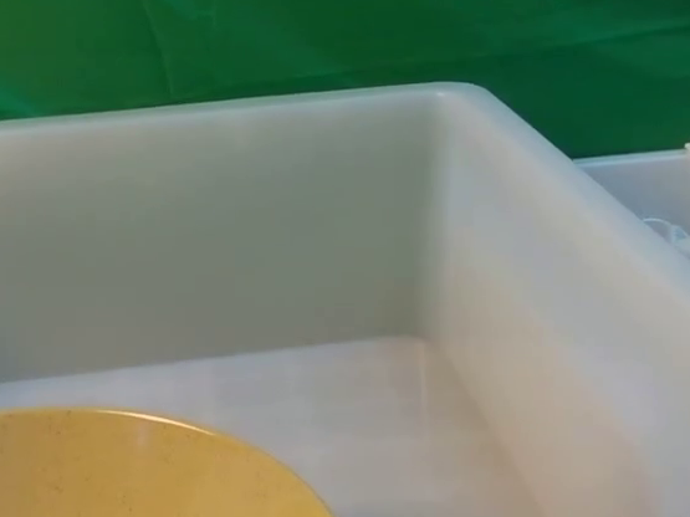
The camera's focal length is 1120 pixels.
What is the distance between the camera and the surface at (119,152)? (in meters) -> 0.618 m
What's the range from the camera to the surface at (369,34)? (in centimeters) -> 69.8 cm
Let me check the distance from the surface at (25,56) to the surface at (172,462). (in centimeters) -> 32.7 cm
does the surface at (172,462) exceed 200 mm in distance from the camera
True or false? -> true
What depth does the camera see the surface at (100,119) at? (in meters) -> 0.622 m
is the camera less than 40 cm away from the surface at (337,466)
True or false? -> false
